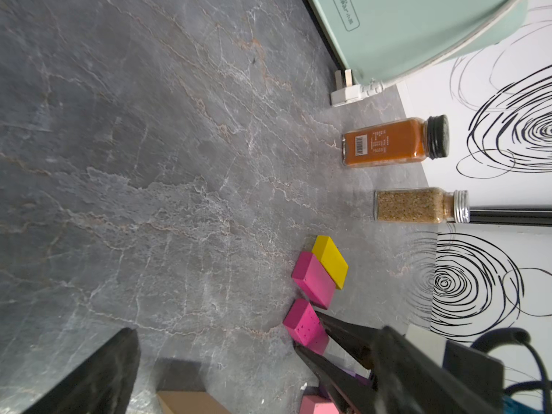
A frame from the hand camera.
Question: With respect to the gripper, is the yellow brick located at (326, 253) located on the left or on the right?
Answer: right

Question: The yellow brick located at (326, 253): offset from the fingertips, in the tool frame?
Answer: right: 77 millimetres; down: 79 millimetres; forward: 147 millimetres

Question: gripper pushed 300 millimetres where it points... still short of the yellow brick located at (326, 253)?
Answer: no

